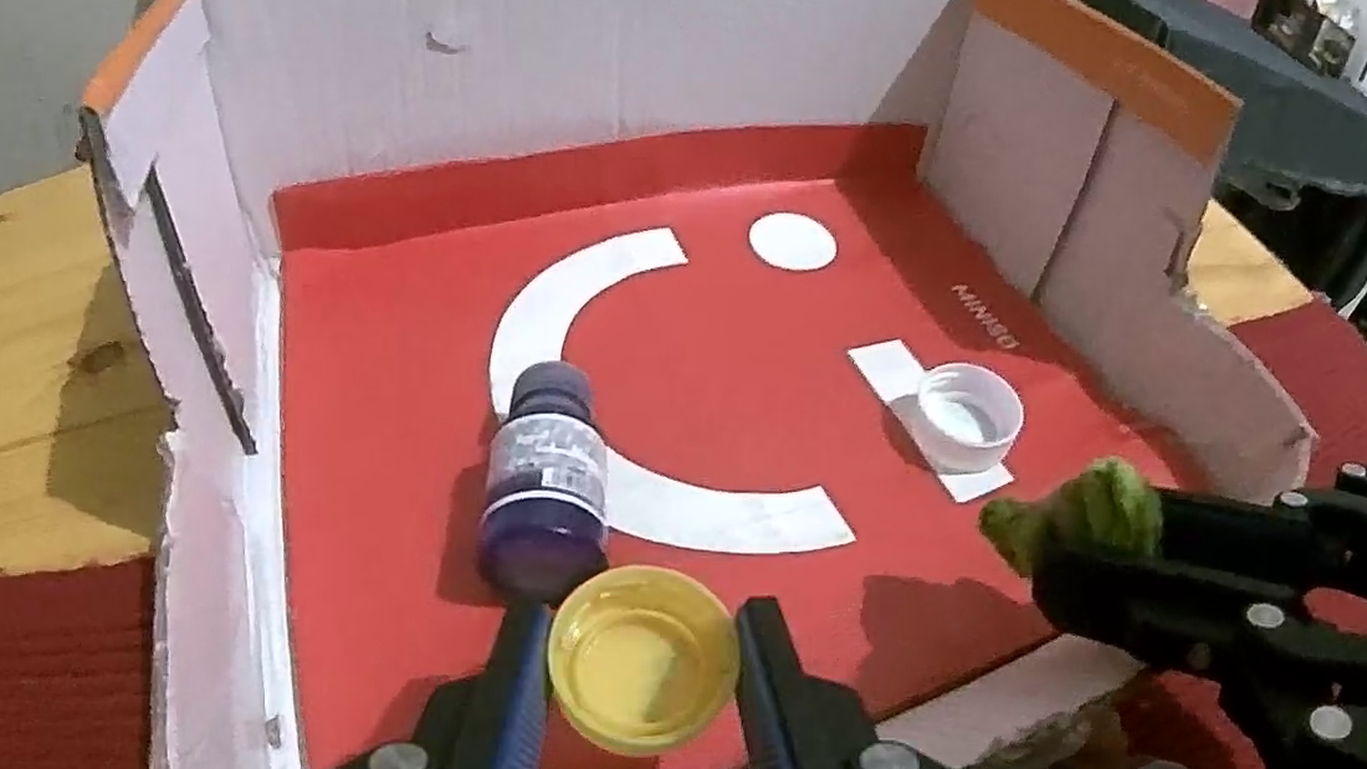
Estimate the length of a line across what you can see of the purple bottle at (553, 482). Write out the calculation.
Physical size ≈ 2.5 cm
Edges: (487, 482), (605, 482)
Apparent size = 605 − 487 = 118 px
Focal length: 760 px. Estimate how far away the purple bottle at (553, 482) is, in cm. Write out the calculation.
Depth = focal length × physical size ÷ apparent size = 760 × 2.5 ÷ 118 = 16.1 cm
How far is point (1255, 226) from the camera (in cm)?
131.6
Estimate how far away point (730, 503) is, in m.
0.191
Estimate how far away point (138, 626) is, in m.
0.154
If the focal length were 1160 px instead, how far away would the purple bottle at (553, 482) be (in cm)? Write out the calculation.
Depth = focal length × physical size ÷ apparent size = 1160 × 2.5 ÷ 118 = 24.6 cm
